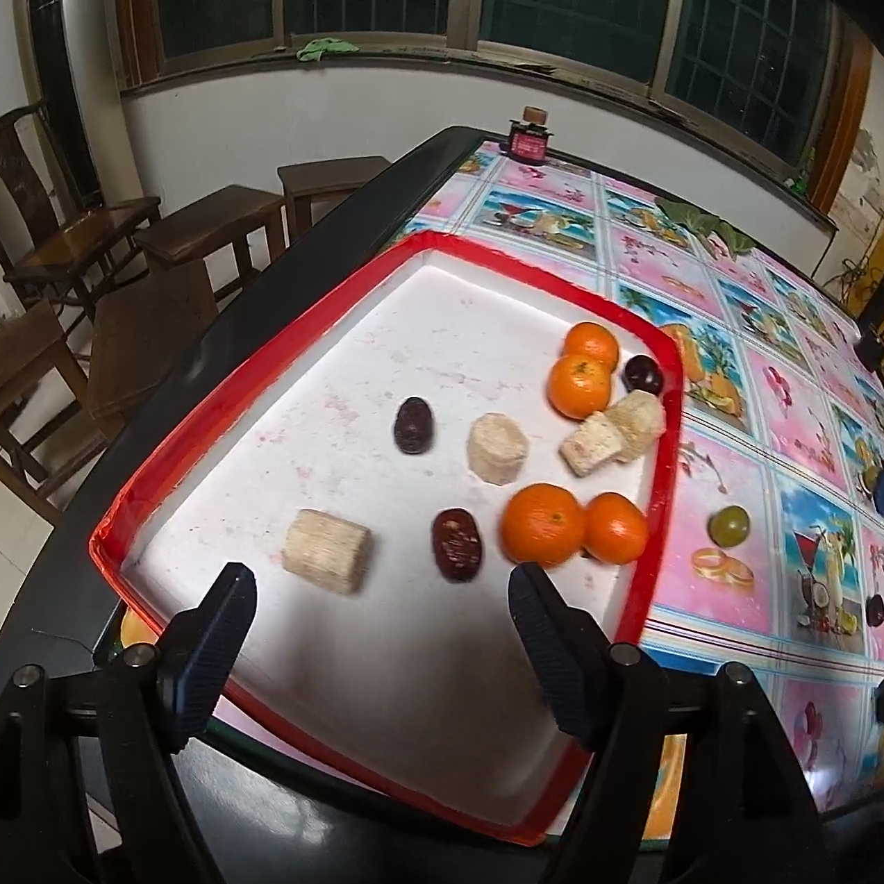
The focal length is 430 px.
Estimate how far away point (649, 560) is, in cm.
15.7
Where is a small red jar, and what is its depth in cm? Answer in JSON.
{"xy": [528, 139], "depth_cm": 46.0}
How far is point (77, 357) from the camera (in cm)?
118.2
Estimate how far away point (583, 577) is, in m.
0.173
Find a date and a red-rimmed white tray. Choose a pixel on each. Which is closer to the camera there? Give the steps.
Date: at (457, 546), depth ≈ 16.2 cm
Red-rimmed white tray: at (264, 376), depth ≈ 20.7 cm
Depths: 16.2 < 20.7
Answer: date
